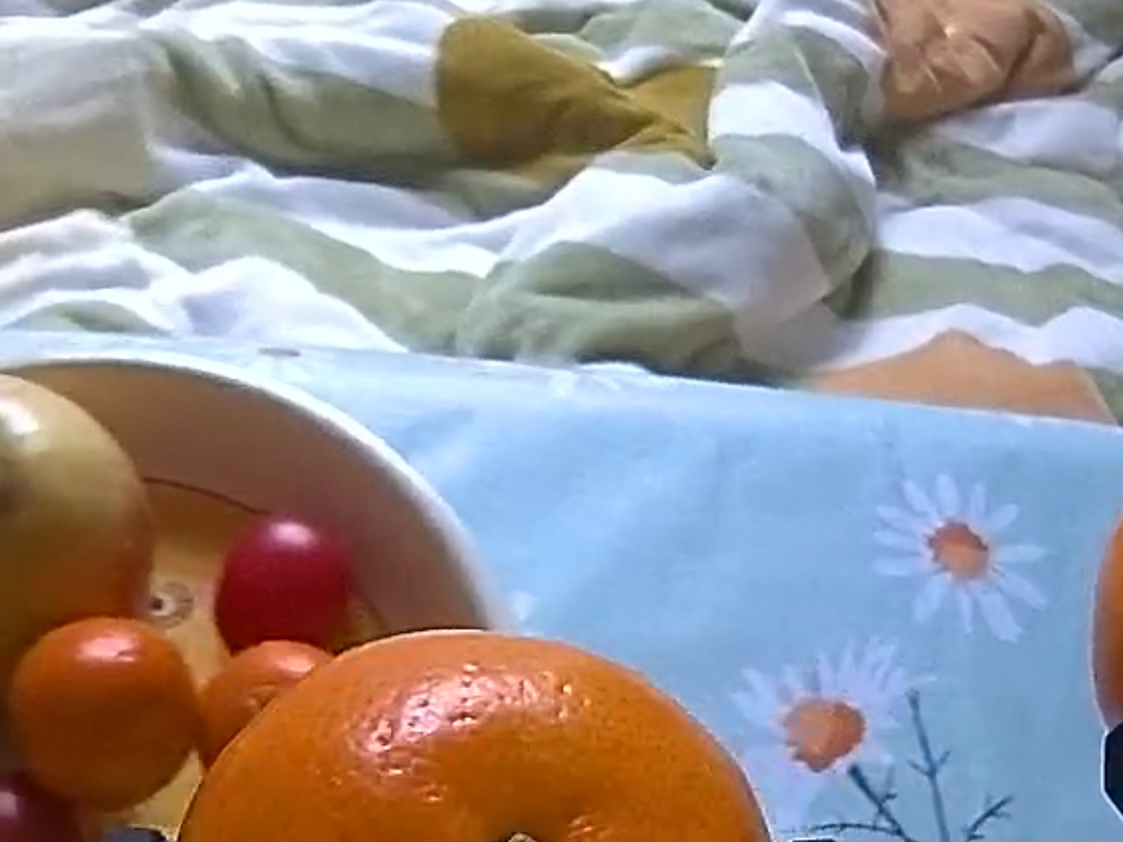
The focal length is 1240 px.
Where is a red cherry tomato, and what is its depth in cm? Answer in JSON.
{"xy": [281, 578], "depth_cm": 26.4}
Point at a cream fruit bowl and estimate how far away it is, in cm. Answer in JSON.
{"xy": [225, 442], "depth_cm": 29.2}
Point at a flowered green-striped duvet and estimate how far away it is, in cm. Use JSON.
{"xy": [313, 35], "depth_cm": 68.8}
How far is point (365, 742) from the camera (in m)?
0.10
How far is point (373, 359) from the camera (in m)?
0.35
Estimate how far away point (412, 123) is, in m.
0.68
